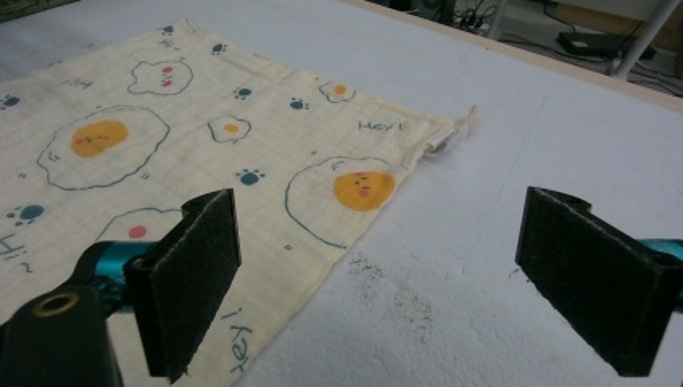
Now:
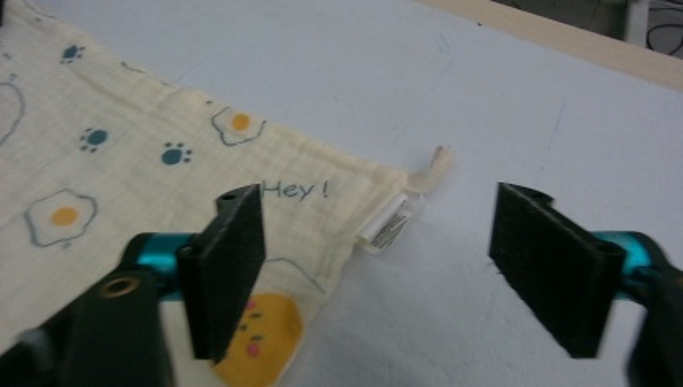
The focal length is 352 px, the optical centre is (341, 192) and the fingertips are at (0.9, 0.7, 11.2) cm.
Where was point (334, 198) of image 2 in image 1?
[407, 131]
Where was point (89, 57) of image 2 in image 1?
[230, 50]
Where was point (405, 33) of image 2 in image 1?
[438, 50]
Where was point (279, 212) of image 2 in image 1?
[372, 136]
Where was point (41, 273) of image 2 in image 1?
[222, 153]
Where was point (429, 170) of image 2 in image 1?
[467, 118]
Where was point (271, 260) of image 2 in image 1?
[371, 159]
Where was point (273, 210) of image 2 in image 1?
[367, 135]
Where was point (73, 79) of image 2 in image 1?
[222, 62]
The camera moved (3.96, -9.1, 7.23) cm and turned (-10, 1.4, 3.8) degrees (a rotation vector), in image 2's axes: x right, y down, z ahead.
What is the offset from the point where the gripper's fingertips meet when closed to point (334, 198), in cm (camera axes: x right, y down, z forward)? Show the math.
Match in image 1: (407, 131)
Lens distortion: small
Corrected for the turn = (407, 131) rotated by (10, -1.4, -3.8) degrees = (395, 61)
Parallax in y = 61 - 198 = -137 px
Pixels from centre = 61 - 192 = -131 px
Depth = (focal length * move down - pixels from centre * move ahead) / parallax = (352 * (-9.1) - (-131) * 7.23) / (-137) = (-3203.2 - (-947.13)) / (-137) = -2256.07 / (-137) = 16.5 cm
Right of the camera = (x - centre x) * depth / focal length = (334 - 341) * 16.5 / 352 = -0.3 cm
Down from the camera = (y - centre y) * depth / focal length = (198 - 192) * 16.5 / 352 = 0.3 cm
From the fingertips = (right, down, depth) - fingertips = (-0.3, 0.3, 16.5) - (0.9, 0.7, 11.2) = (-1.2, -0.4, 5.3) cm
Would closing now pinch that exact spot? no
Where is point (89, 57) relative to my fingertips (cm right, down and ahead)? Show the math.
Match in image 1: (230, 50)
Lens distortion: small
Corrected for the turn = (230, 50) rotated by (10, -1.4, -3.8) degrees = (197, -20)
Parallax in x = 197 - 89 = 108 px
Pixels from centre = 197 - 341 = -144 px
Depth = (focal length * move right - pixels from centre * move ahead) / parallax = (352 * 3.96 - (-144) * 7.23) / 108 = (1393.92 - (-1041.12)) / 108 = 2435.04 / 108 = 22.5 cm
Right of the camera ≈ -16.3 cm
Down from the camera ≈ -8.8 cm
From the fingertips = (right, down, depth) - fingertips = (-16.3, -8.8, 22.5) - (0.9, 0.7, 11.2) = (-17.2, -9.5, 11.3) cm
Would closing now pinch that exact spot? no
